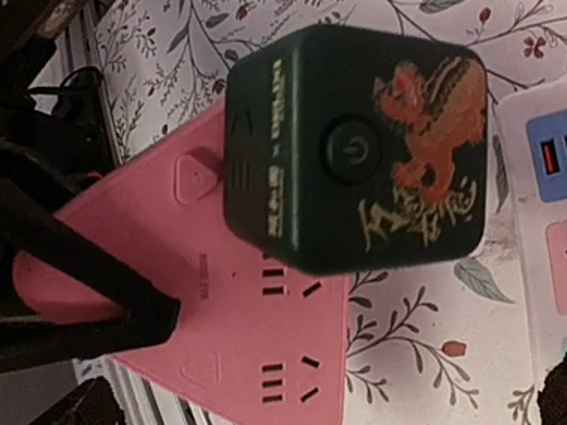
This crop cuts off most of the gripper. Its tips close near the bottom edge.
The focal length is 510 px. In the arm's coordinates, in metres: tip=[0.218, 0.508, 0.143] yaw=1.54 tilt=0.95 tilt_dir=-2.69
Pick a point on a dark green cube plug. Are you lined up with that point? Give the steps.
Dark green cube plug: pixel (353, 153)
Going straight down, the gripper lands at: (499, 362)
Offset right in the image: about 0.007 m (measured in the arm's xy plane; from this camera angle, the point appears left of the landing spot)
Offset up in the image: about 0.053 m
Image right, in the arm's axes = (cos(yaw), sin(yaw)) = (cos(1.54), sin(1.54)) = (0.031, 1.000)
Image up, in the arm's axes = (-sin(yaw), cos(yaw)) = (-1.000, 0.031)
Move = offset right * image right + offset up * image up = 0.007 * (0.031, 1.000) + 0.053 * (-1.000, 0.031) = (-0.053, 0.009) m
Target = tip + move = (0.218, 0.508) + (-0.053, 0.009) = (0.165, 0.517) m
Distance to move = sqrt((-0.053)^2 + 0.009^2) = 0.054 m
Lined up (within 0.02 m)? 0.054 >= 0.02, so no
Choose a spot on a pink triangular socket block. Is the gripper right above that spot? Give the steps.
Pink triangular socket block: pixel (249, 349)
Going straight down, the gripper lands at: (499, 362)
Offset right in the image: about -0.062 m
Offset up in the image: about 0.011 m
Image right, in the arm's axes = (cos(yaw), sin(yaw)) = (cos(1.54), sin(1.54)) = (0.031, 1.000)
Image up, in the arm's axes = (-sin(yaw), cos(yaw)) = (-1.000, 0.031)
Move = offset right * image right + offset up * image up = -0.062 * (0.031, 1.000) + 0.011 * (-1.000, 0.031) = (-0.013, -0.062) m
Target = tip + move = (0.218, 0.508) + (-0.013, -0.062) = (0.205, 0.446) m
Distance to move = sqrt((-0.013)^2 + (-0.062)^2) = 0.063 m
Lined up (within 0.02 m)? 0.063 >= 0.02, so no
